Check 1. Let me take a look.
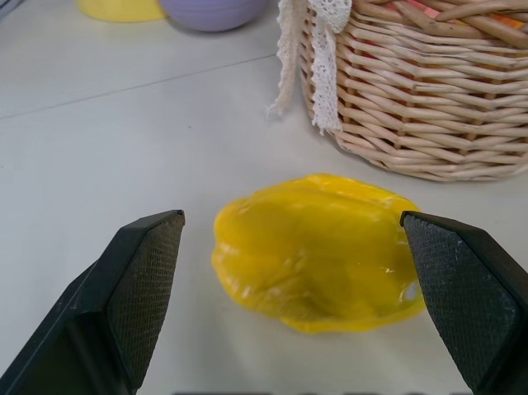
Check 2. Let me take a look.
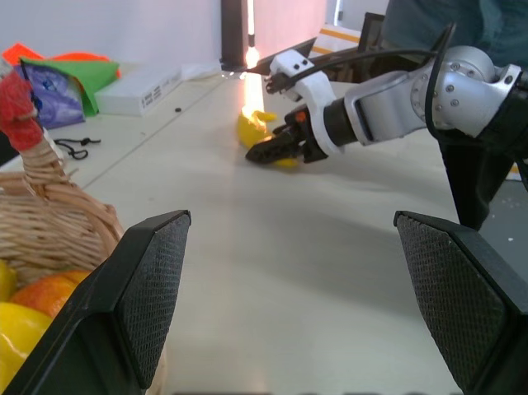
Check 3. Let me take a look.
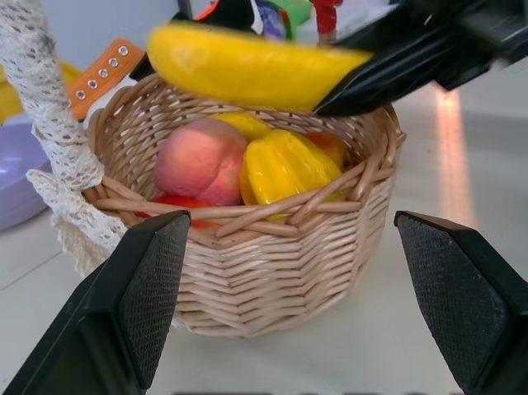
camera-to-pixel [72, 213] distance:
15.5 cm.
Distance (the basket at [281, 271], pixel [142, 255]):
10.6 cm.
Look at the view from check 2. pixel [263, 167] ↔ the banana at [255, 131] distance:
5.2 cm.
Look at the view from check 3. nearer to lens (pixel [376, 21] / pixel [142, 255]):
Pixel [142, 255].
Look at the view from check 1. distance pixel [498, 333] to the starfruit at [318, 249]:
6.6 cm.
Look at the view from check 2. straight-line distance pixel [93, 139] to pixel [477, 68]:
44.8 cm.
